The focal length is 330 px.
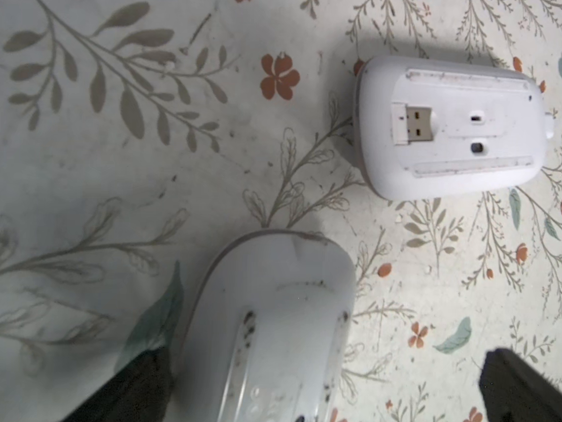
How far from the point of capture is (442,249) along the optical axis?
0.527 feet

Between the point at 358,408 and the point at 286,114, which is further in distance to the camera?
the point at 358,408

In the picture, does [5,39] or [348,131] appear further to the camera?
[348,131]

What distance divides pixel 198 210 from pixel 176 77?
0.041m

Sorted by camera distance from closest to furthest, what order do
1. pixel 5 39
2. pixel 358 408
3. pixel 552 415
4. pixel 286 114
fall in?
pixel 552 415
pixel 5 39
pixel 286 114
pixel 358 408

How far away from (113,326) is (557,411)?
0.383ft

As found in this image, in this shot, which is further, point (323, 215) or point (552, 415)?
point (323, 215)

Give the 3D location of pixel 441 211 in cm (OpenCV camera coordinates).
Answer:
(8.2, 0.0, 15.9)

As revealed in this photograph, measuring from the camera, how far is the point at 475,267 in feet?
0.562

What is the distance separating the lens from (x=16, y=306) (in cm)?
10.3

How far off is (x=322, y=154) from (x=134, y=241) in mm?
71

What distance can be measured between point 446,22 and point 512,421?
0.154 meters

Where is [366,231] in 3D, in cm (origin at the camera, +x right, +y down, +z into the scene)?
(3.8, 0.8, 14.3)

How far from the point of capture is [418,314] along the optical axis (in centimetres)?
15.8

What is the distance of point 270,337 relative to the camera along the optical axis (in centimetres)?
9.8

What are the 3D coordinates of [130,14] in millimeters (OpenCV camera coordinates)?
(-45, -57, 103)

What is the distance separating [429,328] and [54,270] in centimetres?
15.3

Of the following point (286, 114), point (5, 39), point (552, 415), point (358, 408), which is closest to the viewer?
point (552, 415)

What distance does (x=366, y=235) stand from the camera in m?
0.143

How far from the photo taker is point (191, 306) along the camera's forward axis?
0.120 m

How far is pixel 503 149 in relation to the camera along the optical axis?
0.438 ft

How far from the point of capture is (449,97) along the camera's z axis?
0.122 metres

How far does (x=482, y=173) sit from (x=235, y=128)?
0.335ft
